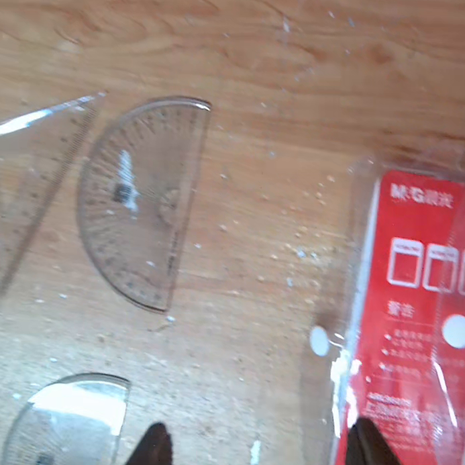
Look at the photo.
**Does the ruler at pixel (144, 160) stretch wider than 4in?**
no

